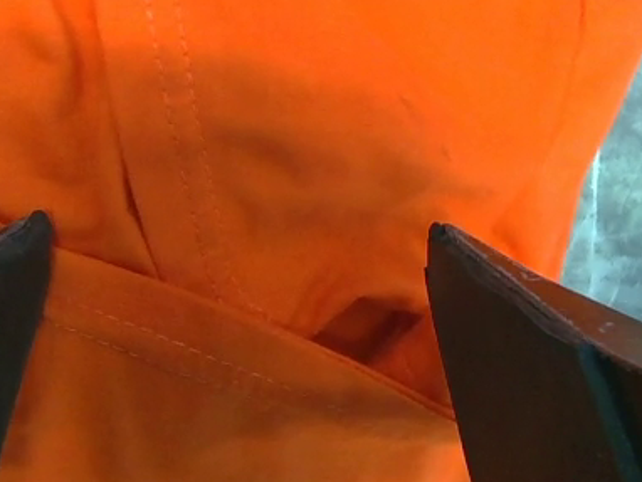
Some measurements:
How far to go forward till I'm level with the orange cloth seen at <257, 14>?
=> 3.9 cm.
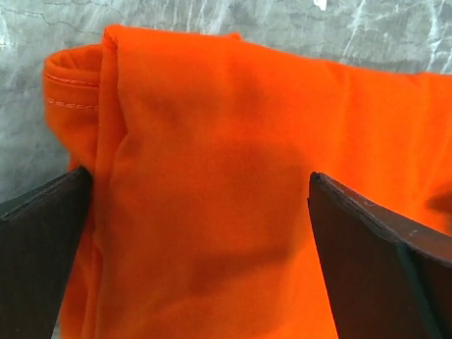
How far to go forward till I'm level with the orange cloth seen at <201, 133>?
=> 0.9 cm.
